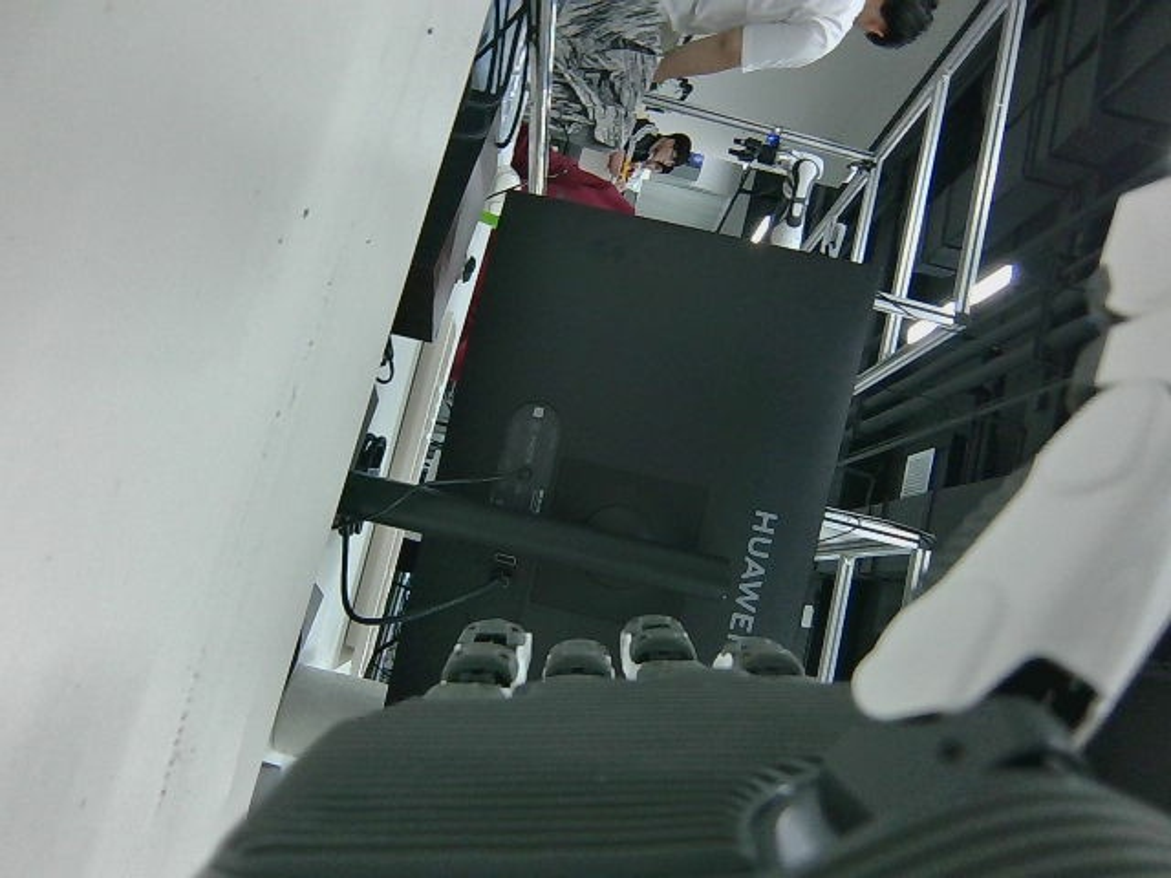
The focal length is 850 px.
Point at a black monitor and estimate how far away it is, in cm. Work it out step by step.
Position in the image: (661, 370)
Edge pixels: (446, 441), (819, 526)
Apparent span = √((819 - 446)² + (526 - 441)²) = 383 px
True span ≈ 30.8 cm
Distance = focal length × true span / apparent span = 850 × 30.8 / 383 = 68.4 cm
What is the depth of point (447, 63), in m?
0.570
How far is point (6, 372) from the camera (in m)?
0.216
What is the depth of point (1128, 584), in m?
0.105
